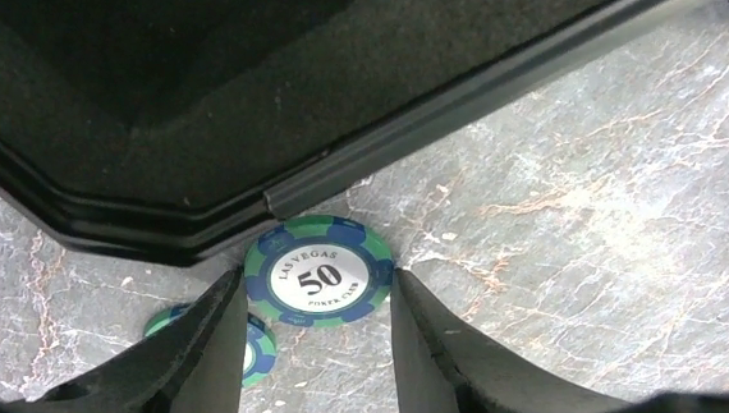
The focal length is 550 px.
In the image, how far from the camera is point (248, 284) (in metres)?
0.144

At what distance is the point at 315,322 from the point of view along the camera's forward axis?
0.514 ft

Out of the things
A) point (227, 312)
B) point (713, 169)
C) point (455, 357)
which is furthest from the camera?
point (713, 169)

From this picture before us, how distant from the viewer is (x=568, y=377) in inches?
7.61

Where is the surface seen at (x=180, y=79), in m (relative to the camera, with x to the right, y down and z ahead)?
(-0.022, -0.015, 0.064)

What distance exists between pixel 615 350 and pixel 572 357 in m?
0.014

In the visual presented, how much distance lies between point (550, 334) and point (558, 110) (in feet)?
0.269

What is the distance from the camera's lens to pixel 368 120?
6.1 centimetres

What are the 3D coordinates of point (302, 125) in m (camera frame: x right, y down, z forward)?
(-0.007, -0.009, 0.061)

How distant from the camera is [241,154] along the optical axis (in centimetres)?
6.2

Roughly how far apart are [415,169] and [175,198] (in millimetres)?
73

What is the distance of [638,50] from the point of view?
0.379ft

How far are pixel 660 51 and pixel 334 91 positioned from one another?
0.088 meters

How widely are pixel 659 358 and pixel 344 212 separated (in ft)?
0.414

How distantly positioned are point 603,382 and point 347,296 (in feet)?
0.349

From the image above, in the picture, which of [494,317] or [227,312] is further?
[494,317]

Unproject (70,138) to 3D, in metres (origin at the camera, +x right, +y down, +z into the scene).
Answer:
(-0.033, -0.007, 0.059)

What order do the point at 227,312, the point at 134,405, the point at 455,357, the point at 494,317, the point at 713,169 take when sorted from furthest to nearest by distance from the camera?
1. the point at 494,317
2. the point at 713,169
3. the point at 227,312
4. the point at 455,357
5. the point at 134,405

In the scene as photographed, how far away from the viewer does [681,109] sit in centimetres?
12.6

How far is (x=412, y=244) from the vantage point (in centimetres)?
14.5

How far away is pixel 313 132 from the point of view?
6.1cm

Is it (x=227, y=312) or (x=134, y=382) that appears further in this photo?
(x=227, y=312)

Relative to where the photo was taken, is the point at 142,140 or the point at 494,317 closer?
the point at 142,140
